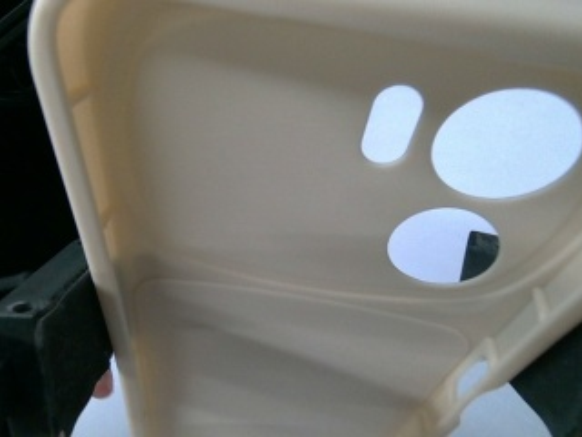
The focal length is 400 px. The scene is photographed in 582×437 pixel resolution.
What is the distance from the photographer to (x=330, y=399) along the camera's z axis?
97mm

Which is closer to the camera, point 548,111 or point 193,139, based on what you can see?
point 193,139

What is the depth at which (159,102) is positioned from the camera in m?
0.061

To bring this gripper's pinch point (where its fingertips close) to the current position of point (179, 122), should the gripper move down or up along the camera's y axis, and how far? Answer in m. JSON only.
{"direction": "up", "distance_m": 0.022}

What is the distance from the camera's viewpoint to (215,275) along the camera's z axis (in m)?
0.078

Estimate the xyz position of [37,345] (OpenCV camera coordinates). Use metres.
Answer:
(-0.040, 0.020, 0.058)

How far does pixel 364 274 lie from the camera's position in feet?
0.251

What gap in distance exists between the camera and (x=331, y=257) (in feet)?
0.246

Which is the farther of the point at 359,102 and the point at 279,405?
the point at 279,405

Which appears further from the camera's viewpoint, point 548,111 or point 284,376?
point 548,111

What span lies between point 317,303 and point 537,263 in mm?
40

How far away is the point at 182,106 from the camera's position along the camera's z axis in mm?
62

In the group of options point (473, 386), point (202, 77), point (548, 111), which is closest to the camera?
point (202, 77)

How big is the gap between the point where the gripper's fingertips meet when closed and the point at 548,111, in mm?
221

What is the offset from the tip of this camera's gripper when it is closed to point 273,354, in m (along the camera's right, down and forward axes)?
(-0.002, 0.024, -0.024)

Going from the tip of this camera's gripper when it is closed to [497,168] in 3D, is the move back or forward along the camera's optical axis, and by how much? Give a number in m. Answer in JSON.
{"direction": "forward", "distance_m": 0.132}

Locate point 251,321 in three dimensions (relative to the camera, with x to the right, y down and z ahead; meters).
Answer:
(-0.008, 0.022, 0.084)

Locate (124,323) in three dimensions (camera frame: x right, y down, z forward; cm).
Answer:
(-3.4, 2.2, 7.8)

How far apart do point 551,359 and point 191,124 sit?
7.8cm

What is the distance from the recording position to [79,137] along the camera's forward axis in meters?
0.057

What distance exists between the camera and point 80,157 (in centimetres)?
5.9

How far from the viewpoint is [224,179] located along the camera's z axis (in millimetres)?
68

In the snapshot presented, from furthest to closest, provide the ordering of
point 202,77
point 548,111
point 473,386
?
1. point 548,111
2. point 473,386
3. point 202,77

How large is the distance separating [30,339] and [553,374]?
9.2 cm

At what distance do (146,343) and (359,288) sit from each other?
0.050 metres

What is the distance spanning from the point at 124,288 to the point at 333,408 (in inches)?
2.34
